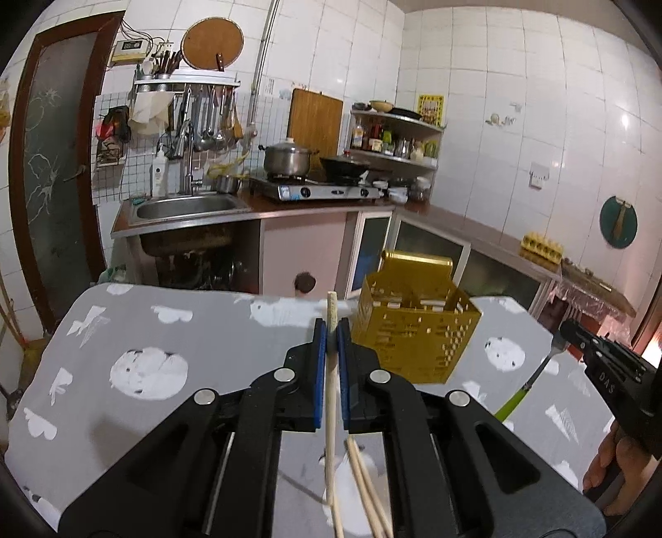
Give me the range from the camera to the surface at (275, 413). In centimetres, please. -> I'd say 6 cm.
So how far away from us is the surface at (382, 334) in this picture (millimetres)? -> It's about 287 mm away.
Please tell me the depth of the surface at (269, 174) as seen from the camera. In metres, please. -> Somewhere near 1.24 m.
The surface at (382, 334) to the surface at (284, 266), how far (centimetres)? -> 103 cm or so.
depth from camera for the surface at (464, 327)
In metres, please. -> The surface at (464, 327) sits about 0.29 m away.
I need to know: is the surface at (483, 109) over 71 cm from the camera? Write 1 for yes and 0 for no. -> 1
